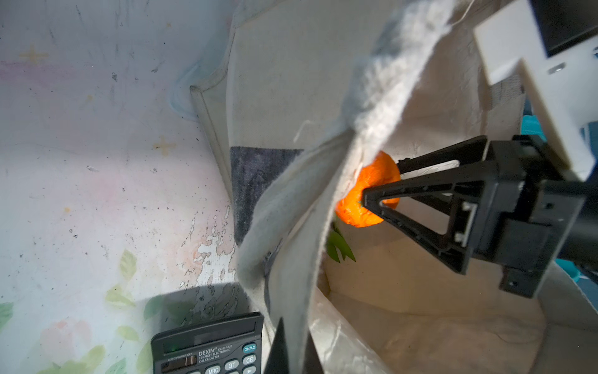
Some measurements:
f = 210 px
The camera is separated from the surface at column 49, row 257 by 8 in.
The surface at column 68, row 296 has a depth from the camera of 9 in.
The surface at column 143, row 320 appears at a camera distance of 10 in.
Of the two, the surface at column 86, row 247 and the surface at column 279, row 345, the farther is the surface at column 86, row 247.
The surface at column 218, row 205 has a depth from the camera of 11 in.
